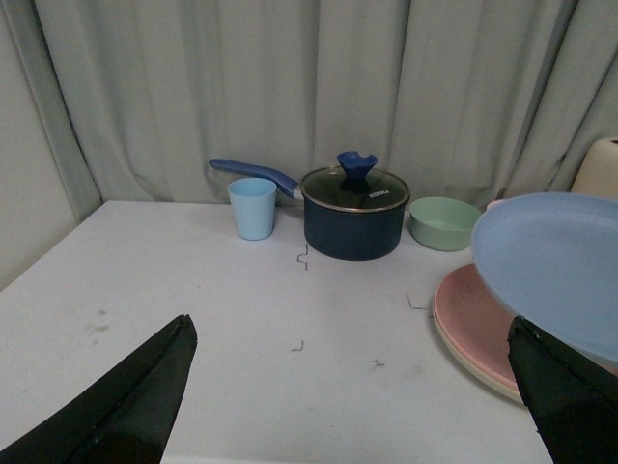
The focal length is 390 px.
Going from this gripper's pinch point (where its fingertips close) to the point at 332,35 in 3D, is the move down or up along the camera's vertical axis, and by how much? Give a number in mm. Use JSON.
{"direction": "up", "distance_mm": 304}

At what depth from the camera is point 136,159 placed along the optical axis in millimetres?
679

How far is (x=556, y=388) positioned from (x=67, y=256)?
0.652 metres

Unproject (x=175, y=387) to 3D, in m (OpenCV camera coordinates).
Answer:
(-0.031, 0.035, 0.089)

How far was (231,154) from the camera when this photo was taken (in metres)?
0.658

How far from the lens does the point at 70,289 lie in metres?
0.520

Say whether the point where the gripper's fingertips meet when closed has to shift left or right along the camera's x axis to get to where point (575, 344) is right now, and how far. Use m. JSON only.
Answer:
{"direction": "right", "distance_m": 0.192}

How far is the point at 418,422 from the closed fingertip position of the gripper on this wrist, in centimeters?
31.2

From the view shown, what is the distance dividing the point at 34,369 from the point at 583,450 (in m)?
0.488

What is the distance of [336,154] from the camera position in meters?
0.650

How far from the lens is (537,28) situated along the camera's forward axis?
0.532 metres

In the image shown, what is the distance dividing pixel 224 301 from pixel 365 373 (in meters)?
0.204

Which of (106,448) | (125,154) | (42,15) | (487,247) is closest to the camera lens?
(106,448)

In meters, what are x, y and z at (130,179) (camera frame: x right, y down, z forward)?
(-0.325, -0.106, 0.701)

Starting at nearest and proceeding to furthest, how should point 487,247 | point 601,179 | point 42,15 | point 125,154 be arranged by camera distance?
point 487,247
point 42,15
point 601,179
point 125,154

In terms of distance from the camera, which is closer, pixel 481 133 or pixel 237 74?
pixel 237 74

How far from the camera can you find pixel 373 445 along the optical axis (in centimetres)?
33.9

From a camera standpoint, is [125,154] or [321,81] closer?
[321,81]

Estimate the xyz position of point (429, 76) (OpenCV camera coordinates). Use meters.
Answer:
(0.179, -0.238, 0.568)

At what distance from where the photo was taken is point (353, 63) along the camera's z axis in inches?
22.16

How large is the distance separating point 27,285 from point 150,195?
0.869 ft

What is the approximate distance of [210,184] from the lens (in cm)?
70.3

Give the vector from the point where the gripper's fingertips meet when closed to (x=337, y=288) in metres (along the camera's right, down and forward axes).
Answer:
(0.030, 0.048, 0.423)

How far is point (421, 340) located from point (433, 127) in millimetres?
349

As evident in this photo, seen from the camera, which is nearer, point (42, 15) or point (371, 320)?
point (371, 320)

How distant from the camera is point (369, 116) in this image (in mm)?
613

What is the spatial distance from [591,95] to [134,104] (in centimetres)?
71.1
